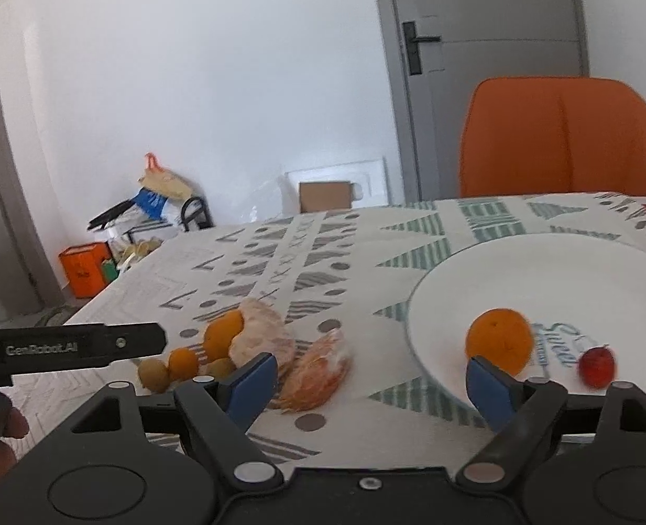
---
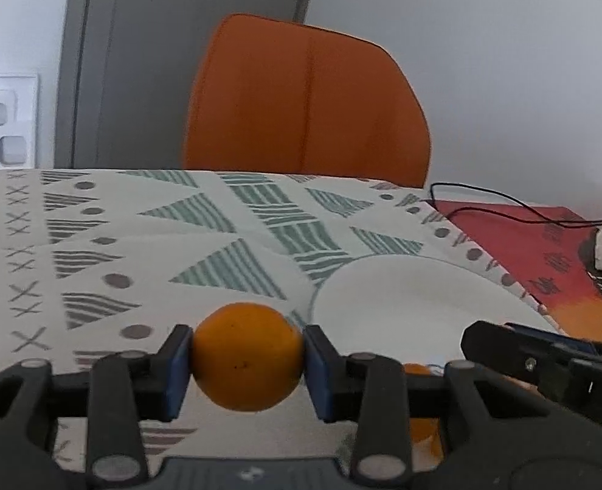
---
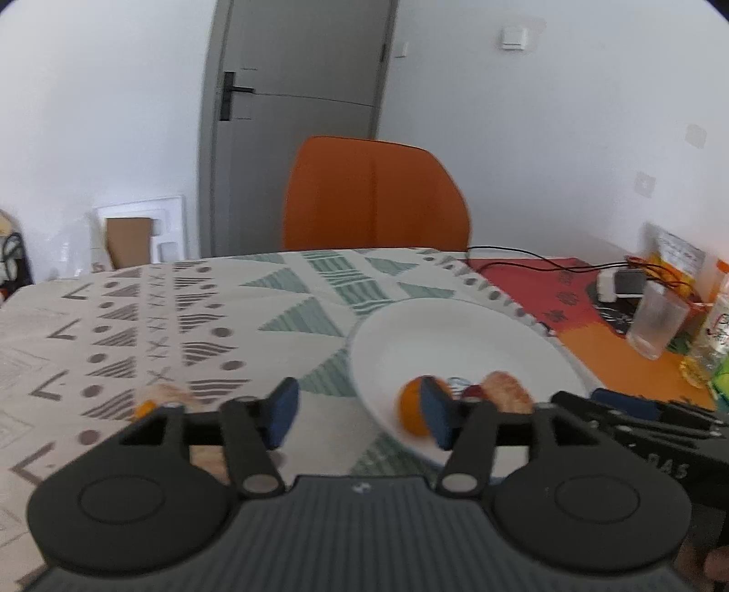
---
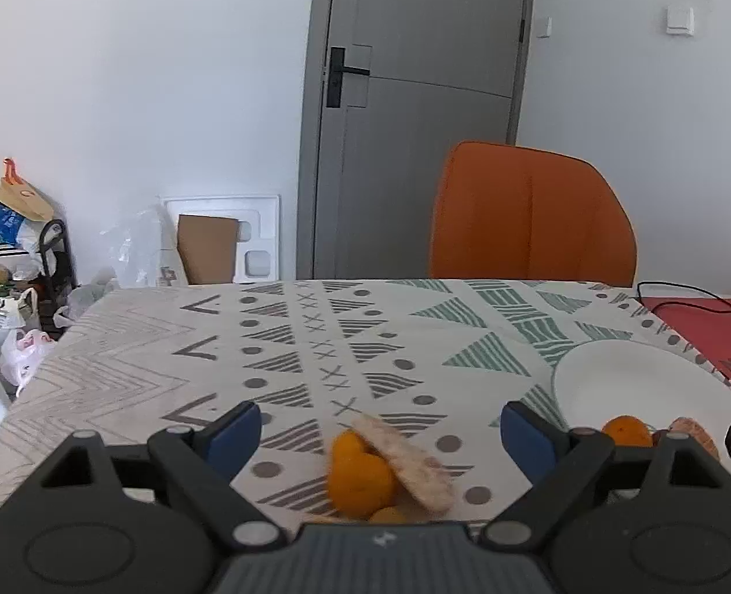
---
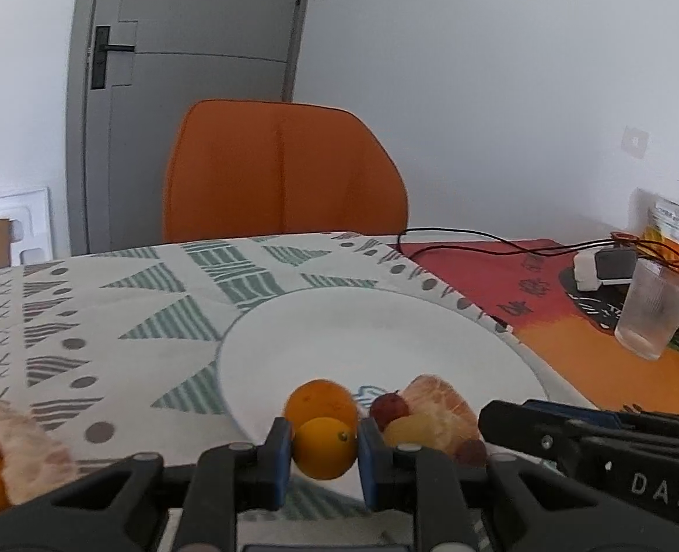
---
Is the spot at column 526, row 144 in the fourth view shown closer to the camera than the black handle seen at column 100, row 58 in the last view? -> No
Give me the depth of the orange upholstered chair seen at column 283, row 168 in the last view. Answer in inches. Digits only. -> 31.1
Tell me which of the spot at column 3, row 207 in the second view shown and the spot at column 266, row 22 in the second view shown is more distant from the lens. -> spot at column 266, row 22 in the second view shown
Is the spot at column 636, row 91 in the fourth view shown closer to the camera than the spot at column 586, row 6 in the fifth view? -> No
